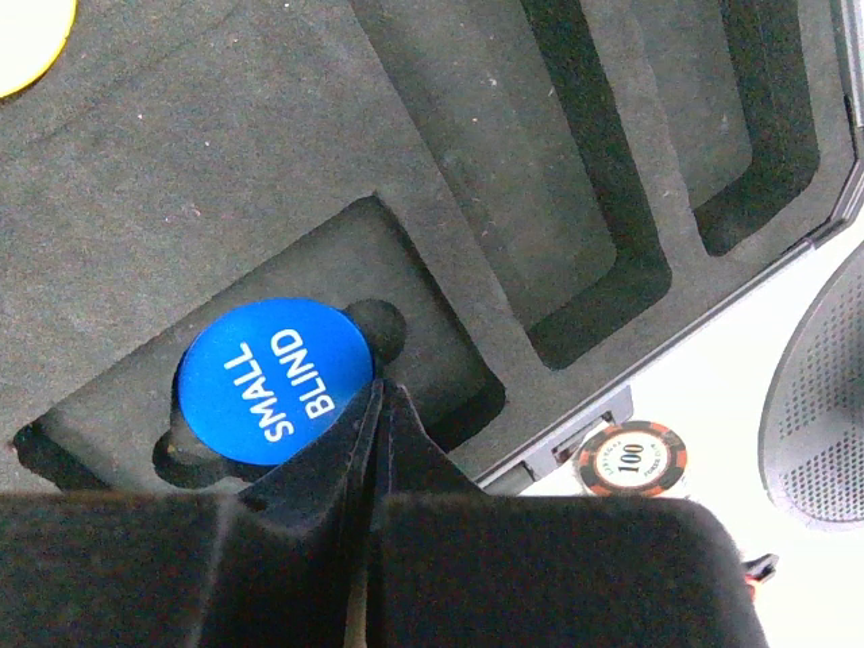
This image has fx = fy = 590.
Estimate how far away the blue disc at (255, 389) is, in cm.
13.5
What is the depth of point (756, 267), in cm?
15.8
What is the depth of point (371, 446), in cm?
10.2
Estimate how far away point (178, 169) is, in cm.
10.5
